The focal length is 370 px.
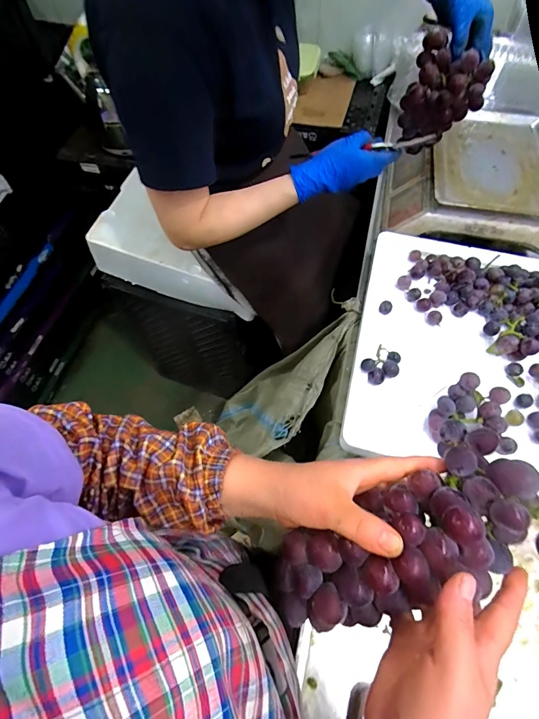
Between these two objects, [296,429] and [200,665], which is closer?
[200,665]

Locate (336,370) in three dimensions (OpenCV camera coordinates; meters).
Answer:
(0.118, 0.020, 0.654)

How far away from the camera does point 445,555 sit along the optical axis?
0.262 metres

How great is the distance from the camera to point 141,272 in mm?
918

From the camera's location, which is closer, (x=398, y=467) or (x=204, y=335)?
(x=398, y=467)

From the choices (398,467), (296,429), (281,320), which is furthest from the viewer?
(281,320)

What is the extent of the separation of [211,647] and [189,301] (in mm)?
828

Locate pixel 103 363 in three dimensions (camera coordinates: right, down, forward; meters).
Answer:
(-0.726, 0.017, 1.625)

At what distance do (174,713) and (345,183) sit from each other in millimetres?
616

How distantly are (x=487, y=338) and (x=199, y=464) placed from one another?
0.530 metres

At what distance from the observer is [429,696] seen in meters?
0.207

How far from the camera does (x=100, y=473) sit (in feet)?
1.069

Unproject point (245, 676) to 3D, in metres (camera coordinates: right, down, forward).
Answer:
(-0.015, 0.200, 0.234)

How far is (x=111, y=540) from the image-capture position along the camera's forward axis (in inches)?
9.05

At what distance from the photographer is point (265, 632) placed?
1.093ft

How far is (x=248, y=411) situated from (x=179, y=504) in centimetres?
79.8

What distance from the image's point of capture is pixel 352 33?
43.83 inches

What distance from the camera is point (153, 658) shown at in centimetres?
18.8

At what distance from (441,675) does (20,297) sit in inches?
58.54

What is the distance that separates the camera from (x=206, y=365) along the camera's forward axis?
4.216 feet

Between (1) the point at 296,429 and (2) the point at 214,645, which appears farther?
(1) the point at 296,429

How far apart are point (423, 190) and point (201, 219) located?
0.449 meters

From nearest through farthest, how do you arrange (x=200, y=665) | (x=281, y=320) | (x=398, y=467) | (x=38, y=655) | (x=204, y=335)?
(x=38, y=655)
(x=200, y=665)
(x=398, y=467)
(x=281, y=320)
(x=204, y=335)
